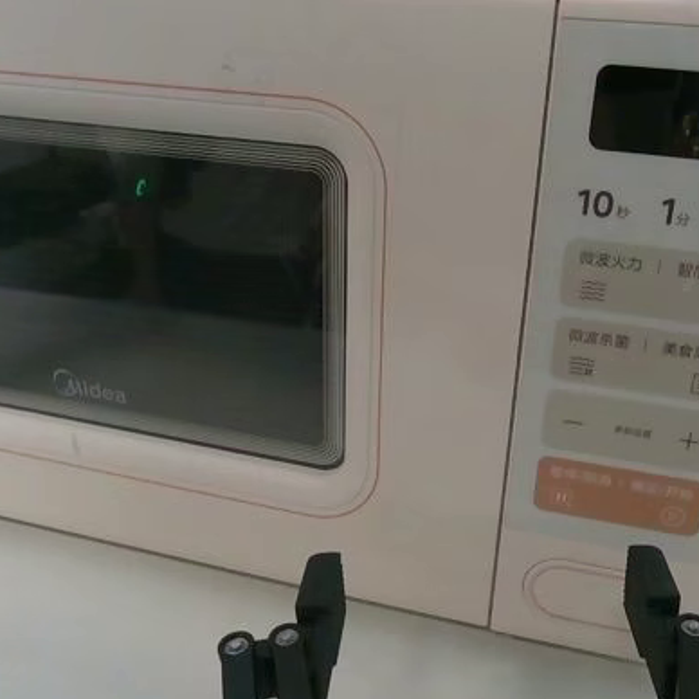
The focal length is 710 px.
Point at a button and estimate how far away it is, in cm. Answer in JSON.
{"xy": [622, 278], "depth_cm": 22.1}
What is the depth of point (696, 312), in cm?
22.0
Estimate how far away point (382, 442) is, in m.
0.265
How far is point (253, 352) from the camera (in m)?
0.266
